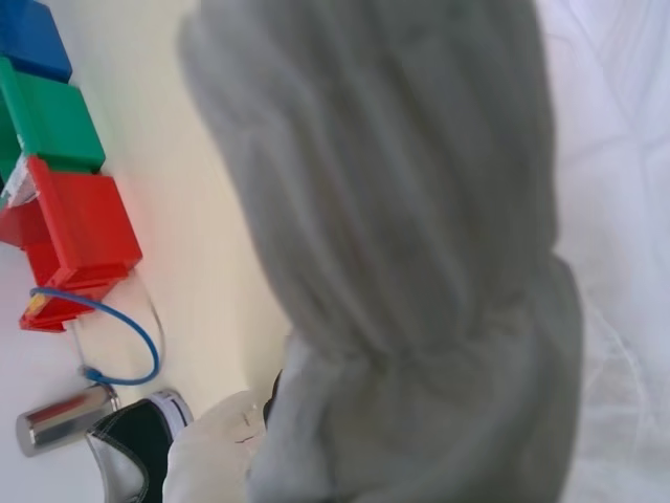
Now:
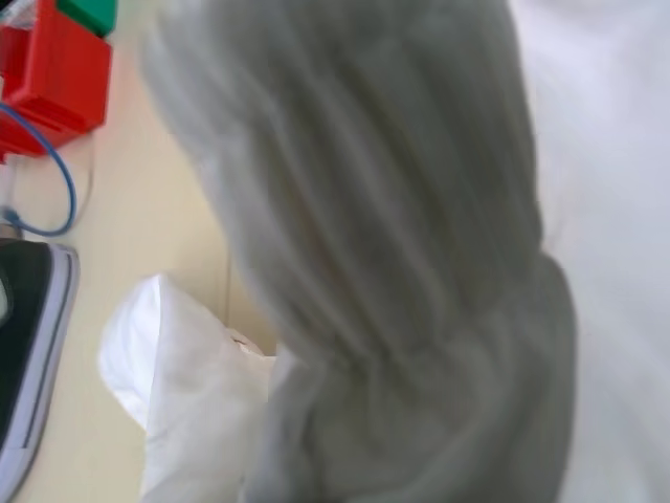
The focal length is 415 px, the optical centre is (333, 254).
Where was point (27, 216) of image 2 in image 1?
[109, 369]
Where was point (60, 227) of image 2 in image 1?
[150, 372]
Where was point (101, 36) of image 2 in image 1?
[96, 171]
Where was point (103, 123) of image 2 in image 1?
[141, 256]
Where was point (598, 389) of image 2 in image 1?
out of view
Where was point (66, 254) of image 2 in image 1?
[170, 400]
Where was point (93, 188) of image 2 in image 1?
[163, 324]
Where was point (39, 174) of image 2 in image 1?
[98, 326]
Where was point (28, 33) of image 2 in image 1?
[33, 202]
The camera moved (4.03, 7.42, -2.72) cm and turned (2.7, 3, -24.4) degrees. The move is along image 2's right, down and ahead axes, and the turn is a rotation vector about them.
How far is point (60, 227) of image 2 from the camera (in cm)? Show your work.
Match in image 1: (150, 372)
Lens distortion: small
Corrected for the turn = (150, 372) rotated by (-2.7, -3, 24.4) degrees = (84, 302)
Shift in y = 302 - 227 = 75 px
Pixels from centre = 302 - 254 = 48 px
Depth = (focal length × move down - pixels from centre × move ahead) / shift = (415 × 7.42 - 48 × (-2.72)) / 75 = (3079.3 - (-130.56)) / 75 = 3209.86 / 75 = 42.8 cm
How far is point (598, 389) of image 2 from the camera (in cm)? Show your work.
Match in image 1: out of view, so can't triangulate
Estimated depth ≈ 16.5 cm
